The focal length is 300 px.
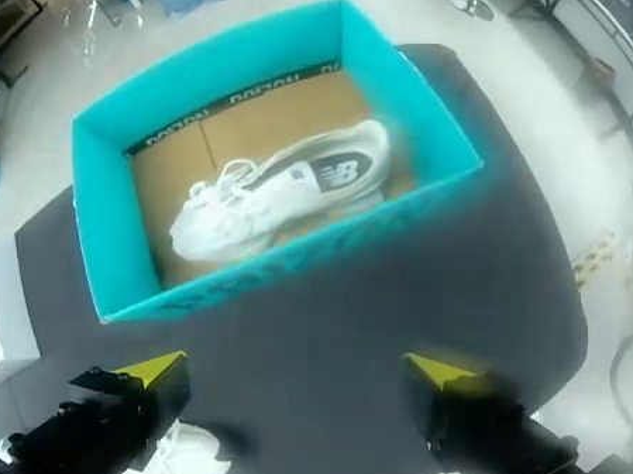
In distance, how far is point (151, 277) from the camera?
1.188 ft

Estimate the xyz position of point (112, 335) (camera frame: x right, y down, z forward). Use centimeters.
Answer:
(-32.3, 15.3, 37.3)

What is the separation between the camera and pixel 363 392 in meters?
0.356

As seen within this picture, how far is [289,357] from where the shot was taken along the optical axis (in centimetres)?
36.7

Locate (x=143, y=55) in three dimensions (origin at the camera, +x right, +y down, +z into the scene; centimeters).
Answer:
(-110.0, -120.4, 143.3)

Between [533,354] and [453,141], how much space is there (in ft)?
1.180

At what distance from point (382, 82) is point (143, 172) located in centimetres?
38.4

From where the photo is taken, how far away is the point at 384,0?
147.2 cm

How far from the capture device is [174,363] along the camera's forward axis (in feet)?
0.288

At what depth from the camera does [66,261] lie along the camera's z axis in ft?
1.305

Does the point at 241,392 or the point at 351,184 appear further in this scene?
the point at 241,392

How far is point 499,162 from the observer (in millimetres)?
411

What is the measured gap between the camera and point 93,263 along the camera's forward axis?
0.809 ft

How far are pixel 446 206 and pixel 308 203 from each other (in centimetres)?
21.2

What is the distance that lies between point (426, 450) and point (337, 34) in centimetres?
62.4

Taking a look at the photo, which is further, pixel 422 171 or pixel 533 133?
pixel 533 133

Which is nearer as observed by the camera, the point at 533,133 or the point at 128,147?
the point at 128,147
